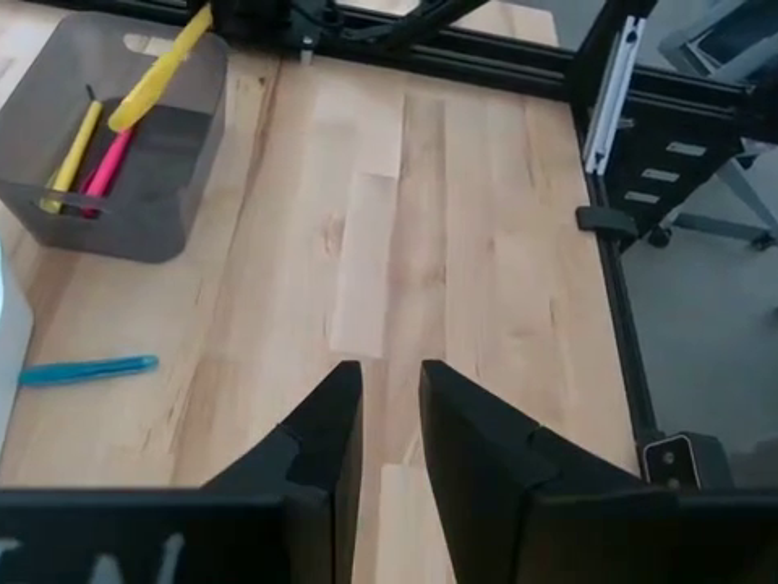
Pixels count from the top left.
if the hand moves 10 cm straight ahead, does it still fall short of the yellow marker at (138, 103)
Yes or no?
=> Yes
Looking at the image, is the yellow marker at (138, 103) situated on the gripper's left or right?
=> left
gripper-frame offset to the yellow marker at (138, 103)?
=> Left: 13.2 cm; up: 5.8 cm; forward: 22.7 cm
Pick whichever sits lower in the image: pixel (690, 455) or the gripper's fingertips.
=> Pixel (690, 455)
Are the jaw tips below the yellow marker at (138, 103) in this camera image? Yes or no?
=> Yes
